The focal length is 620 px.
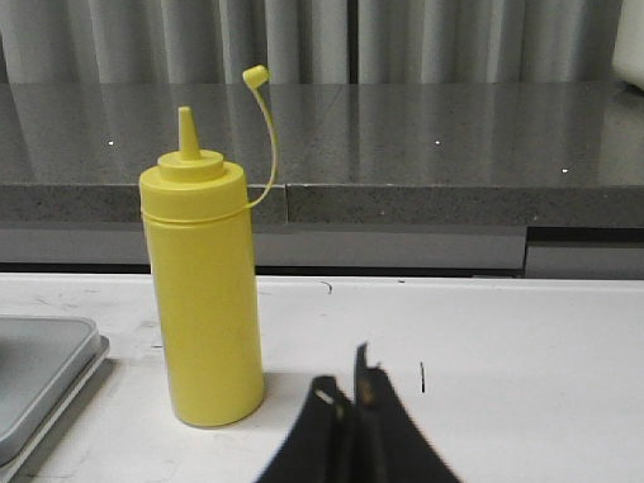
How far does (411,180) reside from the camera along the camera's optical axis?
58.0cm

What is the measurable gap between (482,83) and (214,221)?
3.018ft

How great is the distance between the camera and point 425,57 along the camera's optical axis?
3.720 ft

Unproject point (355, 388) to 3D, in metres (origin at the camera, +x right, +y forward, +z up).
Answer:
(0.006, 0.104, -0.025)

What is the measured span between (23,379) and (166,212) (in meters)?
0.156

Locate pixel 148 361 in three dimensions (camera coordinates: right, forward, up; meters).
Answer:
(-0.133, 0.486, -0.093)

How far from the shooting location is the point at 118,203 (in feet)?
1.983

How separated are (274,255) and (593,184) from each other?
0.996 ft

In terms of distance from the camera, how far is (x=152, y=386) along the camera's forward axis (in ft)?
1.495

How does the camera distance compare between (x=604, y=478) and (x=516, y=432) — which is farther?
(x=516, y=432)

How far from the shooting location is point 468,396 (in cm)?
43.0

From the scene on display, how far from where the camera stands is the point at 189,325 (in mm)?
382

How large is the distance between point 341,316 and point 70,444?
0.762 ft

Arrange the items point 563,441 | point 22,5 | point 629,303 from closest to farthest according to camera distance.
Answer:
point 563,441
point 629,303
point 22,5

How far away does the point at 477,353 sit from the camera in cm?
47.9

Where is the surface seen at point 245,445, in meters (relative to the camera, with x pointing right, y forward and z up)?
(-0.048, 0.393, -0.128)

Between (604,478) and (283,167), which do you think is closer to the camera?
(604,478)

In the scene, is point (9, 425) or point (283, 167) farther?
point (283, 167)

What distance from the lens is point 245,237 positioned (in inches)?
14.88

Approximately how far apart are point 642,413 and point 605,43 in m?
0.911

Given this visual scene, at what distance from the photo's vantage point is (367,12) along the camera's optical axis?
1.119 m

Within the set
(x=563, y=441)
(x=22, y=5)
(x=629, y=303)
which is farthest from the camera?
(x=22, y=5)

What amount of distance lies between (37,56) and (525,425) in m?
1.149
